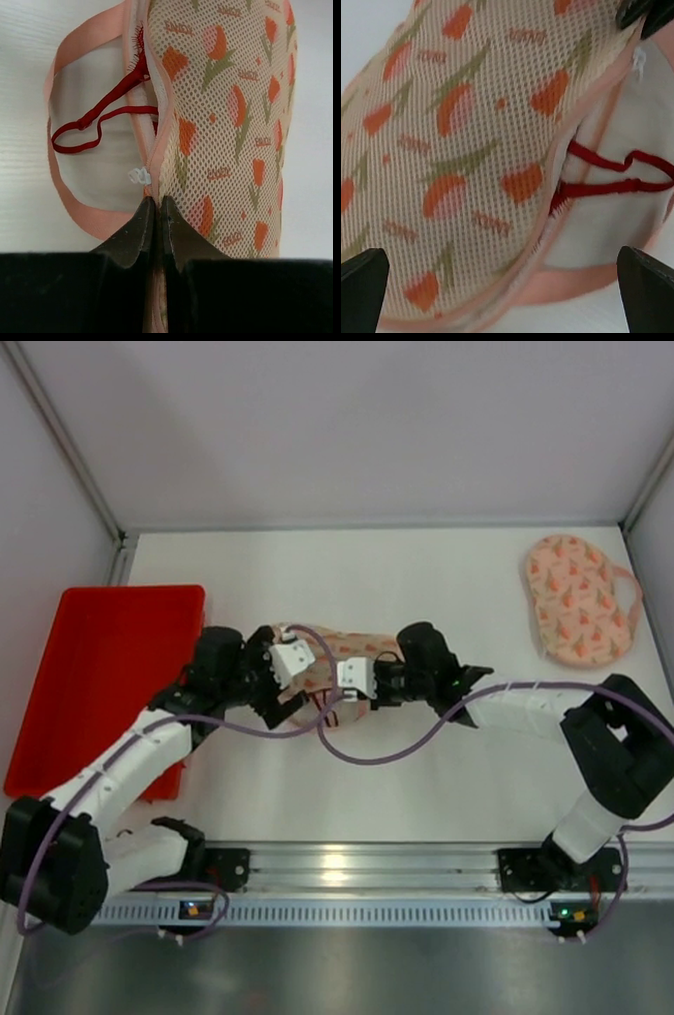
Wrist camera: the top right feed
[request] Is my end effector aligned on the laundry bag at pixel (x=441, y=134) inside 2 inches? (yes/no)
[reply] yes
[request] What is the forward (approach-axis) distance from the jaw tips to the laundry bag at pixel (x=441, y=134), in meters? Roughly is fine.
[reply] about 0.10 meters
